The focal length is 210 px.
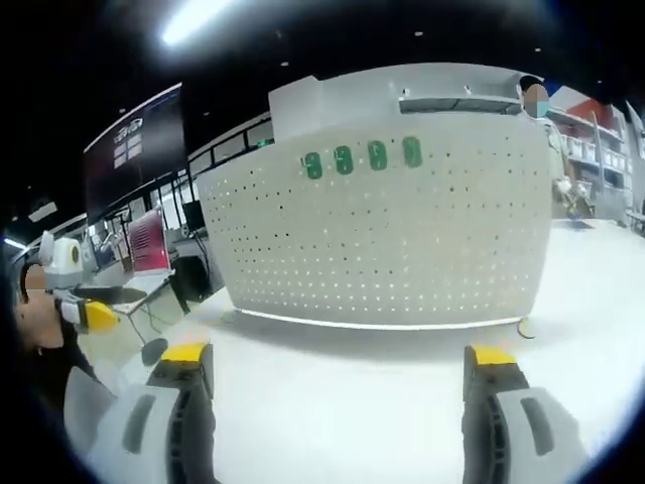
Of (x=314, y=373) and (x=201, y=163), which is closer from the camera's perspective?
(x=314, y=373)

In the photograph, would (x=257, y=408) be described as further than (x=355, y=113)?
No

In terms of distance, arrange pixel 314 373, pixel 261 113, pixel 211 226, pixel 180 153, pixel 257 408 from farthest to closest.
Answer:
pixel 261 113
pixel 180 153
pixel 211 226
pixel 314 373
pixel 257 408

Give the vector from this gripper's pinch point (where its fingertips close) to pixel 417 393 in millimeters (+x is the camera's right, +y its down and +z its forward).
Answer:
(107, 154, 110)

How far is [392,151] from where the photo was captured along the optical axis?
27.7 centimetres

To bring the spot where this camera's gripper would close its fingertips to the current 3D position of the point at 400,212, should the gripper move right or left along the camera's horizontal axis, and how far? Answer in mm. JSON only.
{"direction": "right", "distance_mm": 86}

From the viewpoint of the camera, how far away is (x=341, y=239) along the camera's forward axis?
13.91 inches

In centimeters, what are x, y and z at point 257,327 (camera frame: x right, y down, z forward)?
(-18.5, 18.9, 45.9)

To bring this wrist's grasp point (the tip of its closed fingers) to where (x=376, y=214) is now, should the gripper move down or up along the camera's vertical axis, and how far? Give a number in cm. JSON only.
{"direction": "up", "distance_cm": 10.6}

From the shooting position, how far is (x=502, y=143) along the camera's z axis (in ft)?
0.700

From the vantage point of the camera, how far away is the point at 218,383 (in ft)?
0.952

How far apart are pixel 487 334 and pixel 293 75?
128.16 inches

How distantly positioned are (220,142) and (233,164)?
467.5cm

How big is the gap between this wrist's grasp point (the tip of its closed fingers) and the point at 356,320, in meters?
0.293

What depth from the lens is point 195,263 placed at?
7.374ft

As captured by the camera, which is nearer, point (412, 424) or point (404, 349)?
point (412, 424)

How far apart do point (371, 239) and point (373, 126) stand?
0.575 feet

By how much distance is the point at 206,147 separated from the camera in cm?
392.1

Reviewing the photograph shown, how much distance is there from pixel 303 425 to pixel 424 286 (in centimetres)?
28.9

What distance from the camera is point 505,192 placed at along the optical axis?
0.238 m

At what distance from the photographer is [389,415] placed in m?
0.213

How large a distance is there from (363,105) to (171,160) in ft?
8.553

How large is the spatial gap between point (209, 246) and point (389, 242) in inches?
99.94

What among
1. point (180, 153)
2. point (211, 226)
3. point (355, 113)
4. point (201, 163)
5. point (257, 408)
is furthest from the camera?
point (201, 163)

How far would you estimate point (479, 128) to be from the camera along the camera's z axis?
0.720ft

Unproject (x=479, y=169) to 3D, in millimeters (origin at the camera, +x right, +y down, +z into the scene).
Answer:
(208, -113, 243)

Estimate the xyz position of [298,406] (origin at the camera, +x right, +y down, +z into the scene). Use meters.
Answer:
(-0.054, 0.237, 0.249)
